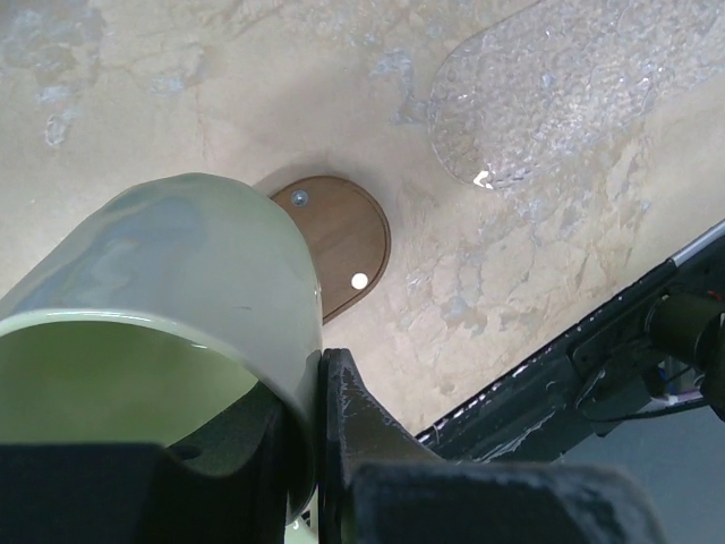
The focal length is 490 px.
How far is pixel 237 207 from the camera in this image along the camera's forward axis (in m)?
0.138

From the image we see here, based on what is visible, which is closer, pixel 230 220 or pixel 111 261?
pixel 111 261

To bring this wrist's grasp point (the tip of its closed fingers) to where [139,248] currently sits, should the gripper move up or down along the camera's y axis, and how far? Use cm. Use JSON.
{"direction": "up", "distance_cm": 3.2}

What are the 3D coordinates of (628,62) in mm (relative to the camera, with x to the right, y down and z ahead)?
(214, -169, 399)

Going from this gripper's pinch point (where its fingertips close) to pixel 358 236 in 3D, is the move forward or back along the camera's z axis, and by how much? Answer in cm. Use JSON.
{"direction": "forward", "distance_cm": 21.1}

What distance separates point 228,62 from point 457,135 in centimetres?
17.7

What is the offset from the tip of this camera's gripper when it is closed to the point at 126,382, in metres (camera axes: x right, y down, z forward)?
(-0.061, 0.008, 0.002)

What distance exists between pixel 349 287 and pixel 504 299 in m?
0.151

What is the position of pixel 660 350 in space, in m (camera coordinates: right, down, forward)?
(0.278, 0.073, 0.460)

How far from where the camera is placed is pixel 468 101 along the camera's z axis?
14.83 inches

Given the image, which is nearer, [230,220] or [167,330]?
[167,330]

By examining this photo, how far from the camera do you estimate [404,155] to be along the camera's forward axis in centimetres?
37.7

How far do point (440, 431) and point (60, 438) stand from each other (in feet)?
1.214

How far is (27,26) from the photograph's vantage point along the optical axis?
0.297 m

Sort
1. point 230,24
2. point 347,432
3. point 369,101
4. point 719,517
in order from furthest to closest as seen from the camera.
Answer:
point 719,517 > point 369,101 > point 230,24 > point 347,432

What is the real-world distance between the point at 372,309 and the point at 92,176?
0.231m

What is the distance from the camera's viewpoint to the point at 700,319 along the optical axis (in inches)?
16.21

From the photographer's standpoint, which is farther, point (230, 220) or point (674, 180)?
point (674, 180)

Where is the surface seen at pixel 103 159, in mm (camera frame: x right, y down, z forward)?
(-178, -78, 327)

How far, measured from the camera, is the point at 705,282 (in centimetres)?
46.9

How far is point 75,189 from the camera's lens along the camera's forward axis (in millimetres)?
328

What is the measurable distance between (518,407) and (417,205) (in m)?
0.221

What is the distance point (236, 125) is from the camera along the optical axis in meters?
0.342

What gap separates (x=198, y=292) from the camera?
0.100 m

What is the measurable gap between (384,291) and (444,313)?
5.9 cm

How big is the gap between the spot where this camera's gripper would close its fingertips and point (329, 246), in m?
0.213

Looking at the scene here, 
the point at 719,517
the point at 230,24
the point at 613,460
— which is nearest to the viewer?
the point at 230,24
